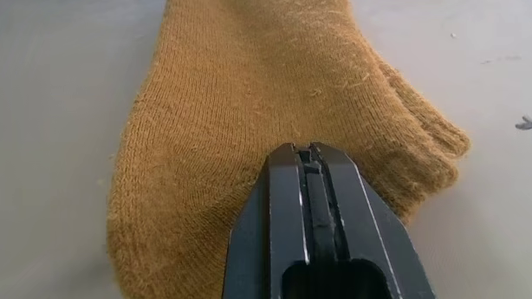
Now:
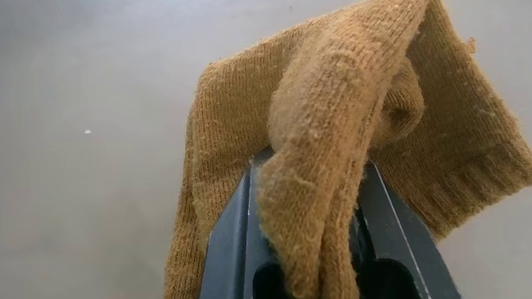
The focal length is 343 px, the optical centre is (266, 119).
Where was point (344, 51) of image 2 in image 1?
moved
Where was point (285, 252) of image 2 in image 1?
moved
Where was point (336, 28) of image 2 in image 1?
moved
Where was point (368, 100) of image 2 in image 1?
moved
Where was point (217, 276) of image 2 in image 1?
on the gripper
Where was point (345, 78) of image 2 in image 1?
moved
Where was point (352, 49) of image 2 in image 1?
moved
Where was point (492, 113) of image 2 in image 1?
moved
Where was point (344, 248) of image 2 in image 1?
moved
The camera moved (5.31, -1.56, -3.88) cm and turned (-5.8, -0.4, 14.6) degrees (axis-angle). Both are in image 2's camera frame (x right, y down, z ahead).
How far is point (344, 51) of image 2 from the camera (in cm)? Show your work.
Same point in image 1: it moved, so can't triangulate
Depth ≈ 6.2 cm
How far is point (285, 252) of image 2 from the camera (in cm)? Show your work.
Same point in image 1: it moved, so can't triangulate
Depth ≈ 5.6 cm
